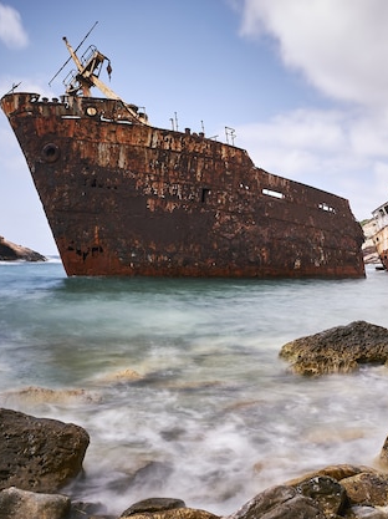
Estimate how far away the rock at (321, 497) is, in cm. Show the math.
Edge pixels: (305, 479), (346, 512)
Actual size: about 24.0 cm
Size in the image = sqrt((346 - 305)^2 + (512 - 479)^2) = 53 px
Focal length: about 450 px
Depth = focal length * actual size / size in the image = 450 * 24.0 / 53 = 203.8 cm
